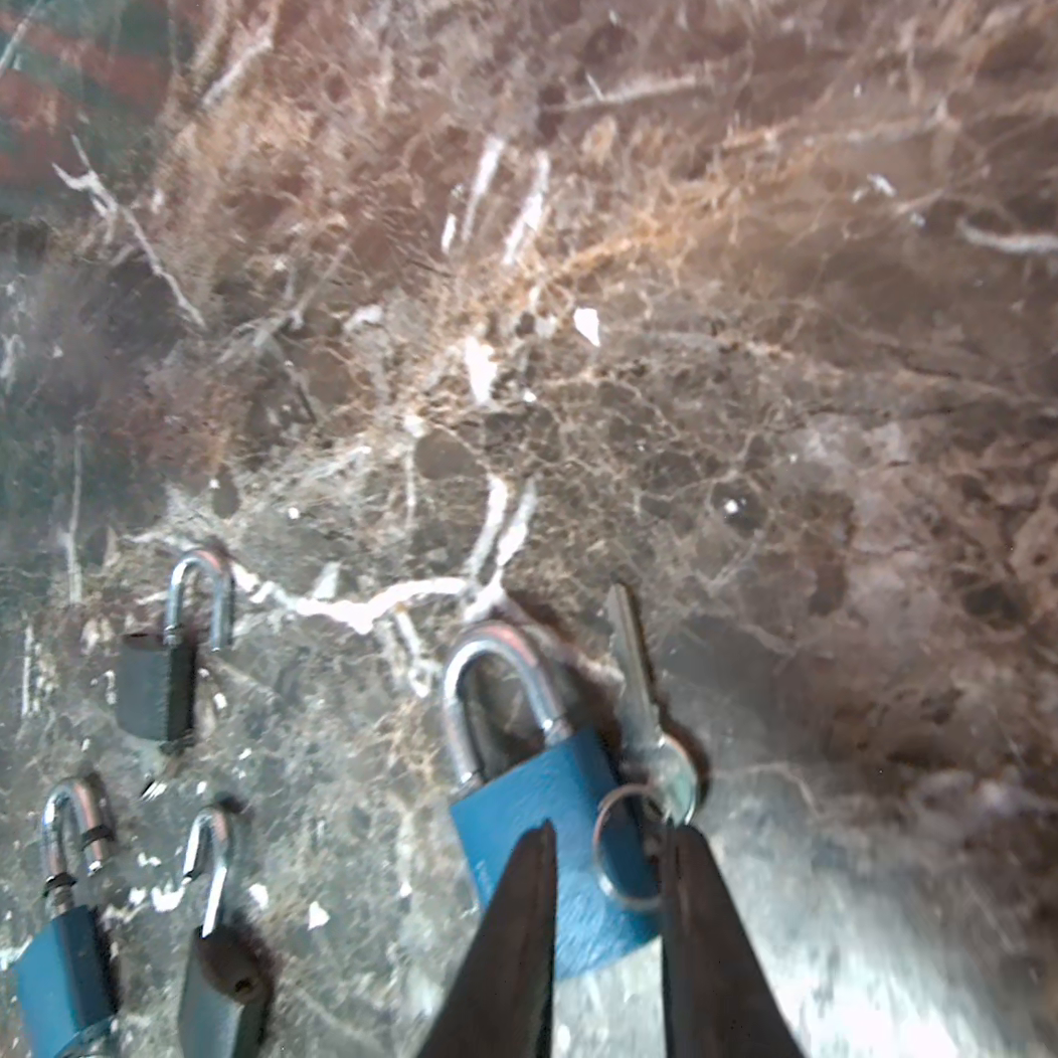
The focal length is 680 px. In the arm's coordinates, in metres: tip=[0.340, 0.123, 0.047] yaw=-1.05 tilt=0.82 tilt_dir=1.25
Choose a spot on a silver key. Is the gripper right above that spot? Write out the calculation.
Silver key: at (631, 687)
Where the gripper would land: (702, 794)
Error right in the image ≈ -0.013 m
Error up in the image ≈ 0.016 m
Image right, in the arm's axes = (cos(yaw), sin(yaw)) = (cos(-1.05), sin(-1.05)) = (0.498, -0.867)
Image up, in the arm's axes = (-sin(yaw), cos(yaw)) = (0.867, 0.498)
Move = error right × image right + error up × image up = -0.013 × (0.498, -0.867) + 0.016 × (0.867, 0.498) = (0.007, 0.019) m
Target = tip + move = (0.340, 0.123) + (0.007, 0.019) = (0.347, 0.142) m
Length of the move = √(0.007² + 0.019²) = 0.02025 m
Lined up (within 0.02 m)? 0.02025 ≥ 0.02, so no
